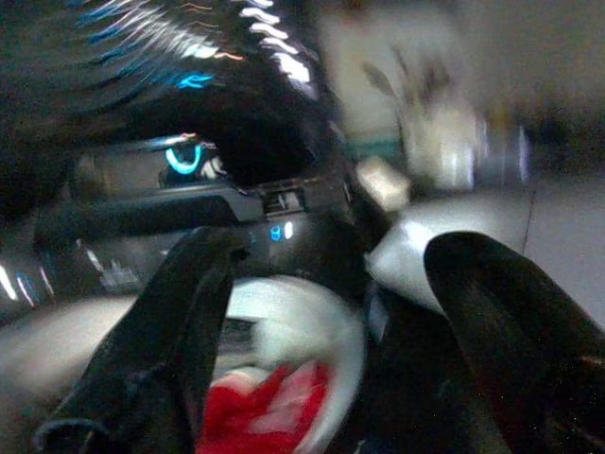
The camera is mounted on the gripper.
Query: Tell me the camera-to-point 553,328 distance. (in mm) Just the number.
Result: 62
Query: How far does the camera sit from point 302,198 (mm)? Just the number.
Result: 418
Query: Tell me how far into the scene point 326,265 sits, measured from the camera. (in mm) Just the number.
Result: 397
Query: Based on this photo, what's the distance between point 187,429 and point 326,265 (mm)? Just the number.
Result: 335
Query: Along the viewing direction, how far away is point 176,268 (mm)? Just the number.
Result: 78
